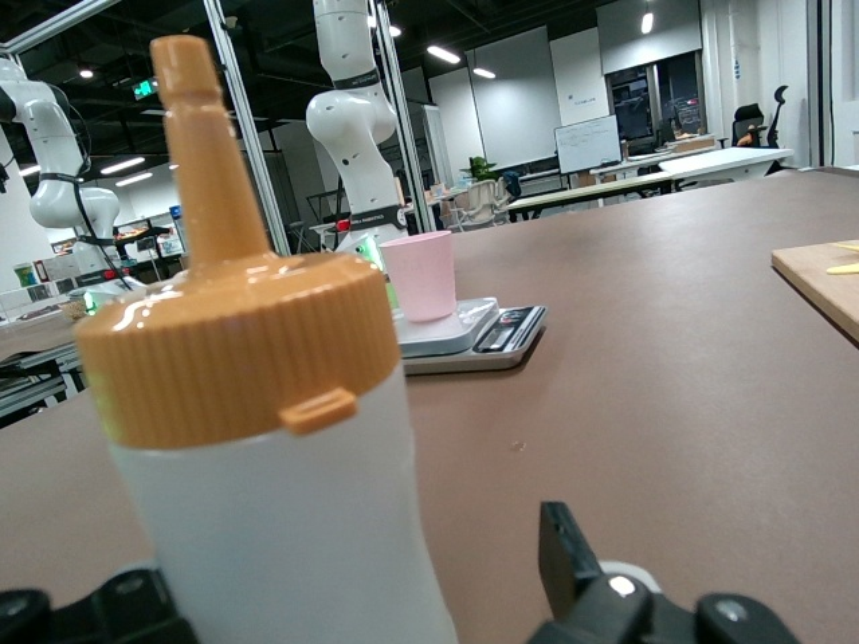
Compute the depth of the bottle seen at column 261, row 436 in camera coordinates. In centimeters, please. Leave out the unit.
8.0
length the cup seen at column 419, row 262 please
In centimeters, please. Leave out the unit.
8.6
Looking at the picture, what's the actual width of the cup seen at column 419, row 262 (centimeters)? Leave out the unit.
6.1
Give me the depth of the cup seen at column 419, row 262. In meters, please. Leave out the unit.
0.511
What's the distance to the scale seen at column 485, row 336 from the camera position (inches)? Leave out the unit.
19.8
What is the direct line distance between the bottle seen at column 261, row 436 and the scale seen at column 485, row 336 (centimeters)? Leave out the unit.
43.1
